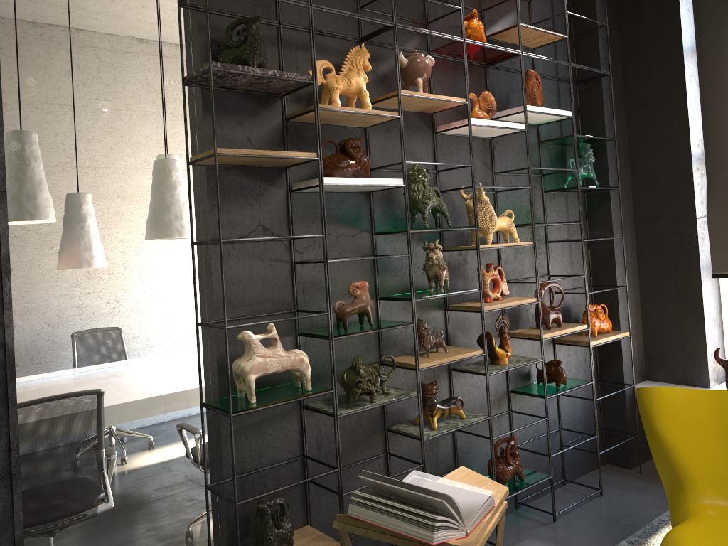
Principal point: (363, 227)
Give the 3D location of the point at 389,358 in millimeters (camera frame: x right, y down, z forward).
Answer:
(131, 681, 3263)

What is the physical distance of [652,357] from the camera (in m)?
4.49

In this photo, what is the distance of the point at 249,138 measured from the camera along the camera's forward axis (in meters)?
2.84

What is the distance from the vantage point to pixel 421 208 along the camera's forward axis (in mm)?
3210

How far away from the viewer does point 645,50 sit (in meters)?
4.46

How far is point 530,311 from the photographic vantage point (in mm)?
4038

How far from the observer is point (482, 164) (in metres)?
3.83

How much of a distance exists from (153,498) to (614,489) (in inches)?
116

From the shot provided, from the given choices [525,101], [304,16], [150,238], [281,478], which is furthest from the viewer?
[525,101]

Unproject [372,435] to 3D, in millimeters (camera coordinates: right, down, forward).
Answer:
(41, 1050, 3173)

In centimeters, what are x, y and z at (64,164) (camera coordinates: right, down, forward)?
(-115, -24, 240)

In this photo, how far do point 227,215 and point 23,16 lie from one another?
107 cm

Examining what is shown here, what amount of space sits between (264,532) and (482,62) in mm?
2852

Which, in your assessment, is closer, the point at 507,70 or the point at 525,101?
the point at 525,101

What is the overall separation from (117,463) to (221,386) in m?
0.48

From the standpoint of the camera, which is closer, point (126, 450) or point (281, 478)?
point (126, 450)

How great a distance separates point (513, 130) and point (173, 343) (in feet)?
7.35

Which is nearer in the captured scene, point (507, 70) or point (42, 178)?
point (42, 178)

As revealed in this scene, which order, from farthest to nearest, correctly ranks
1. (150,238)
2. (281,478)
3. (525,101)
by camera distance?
(525,101) > (281,478) > (150,238)

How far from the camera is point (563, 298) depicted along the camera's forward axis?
395 cm

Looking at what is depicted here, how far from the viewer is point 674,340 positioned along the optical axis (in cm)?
437

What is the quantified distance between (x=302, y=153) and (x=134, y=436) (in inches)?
52.7

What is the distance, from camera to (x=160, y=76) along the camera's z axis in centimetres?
266
